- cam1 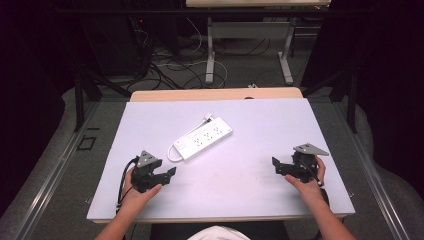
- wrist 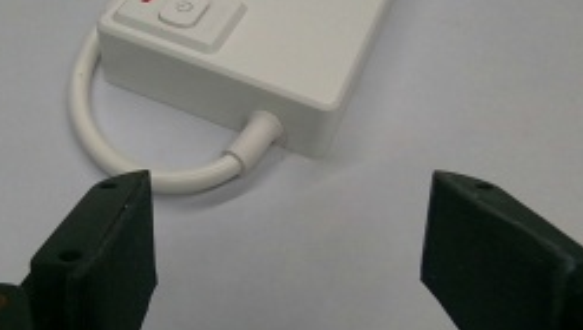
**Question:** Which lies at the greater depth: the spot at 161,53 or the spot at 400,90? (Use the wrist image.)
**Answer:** The spot at 400,90.

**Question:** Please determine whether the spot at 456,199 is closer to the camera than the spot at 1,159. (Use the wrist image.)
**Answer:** Yes.

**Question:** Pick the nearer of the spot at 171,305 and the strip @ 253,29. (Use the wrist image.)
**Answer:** The spot at 171,305.

